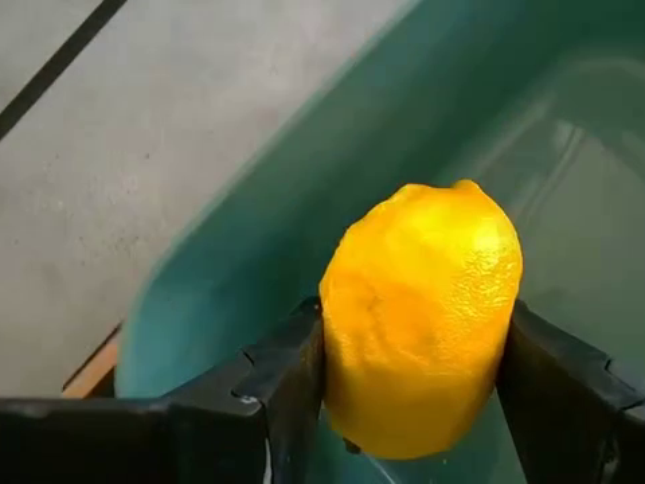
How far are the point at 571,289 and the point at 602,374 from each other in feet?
0.279

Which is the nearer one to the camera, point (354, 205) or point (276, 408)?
point (276, 408)

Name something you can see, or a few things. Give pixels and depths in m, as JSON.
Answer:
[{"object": "lemon", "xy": [421, 316], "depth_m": 0.078}]

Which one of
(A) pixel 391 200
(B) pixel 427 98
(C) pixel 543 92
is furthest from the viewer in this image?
(C) pixel 543 92

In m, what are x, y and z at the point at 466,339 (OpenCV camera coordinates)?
(0.027, 0.018, 0.077)

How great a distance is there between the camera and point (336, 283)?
8.7 cm

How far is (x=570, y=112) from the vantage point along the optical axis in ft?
0.490

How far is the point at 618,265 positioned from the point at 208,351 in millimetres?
131

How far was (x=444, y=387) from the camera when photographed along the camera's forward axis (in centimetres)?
7.8

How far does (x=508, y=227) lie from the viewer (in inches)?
3.33

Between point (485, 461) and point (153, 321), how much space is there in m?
0.113

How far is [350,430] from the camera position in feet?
0.292

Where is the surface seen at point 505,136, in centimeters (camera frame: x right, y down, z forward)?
(6.6, -3.8, 15.0)

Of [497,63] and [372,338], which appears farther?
[497,63]

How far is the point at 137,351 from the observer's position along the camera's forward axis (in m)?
0.090

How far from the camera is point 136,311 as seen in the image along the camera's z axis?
0.090 meters

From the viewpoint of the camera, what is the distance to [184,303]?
98 millimetres
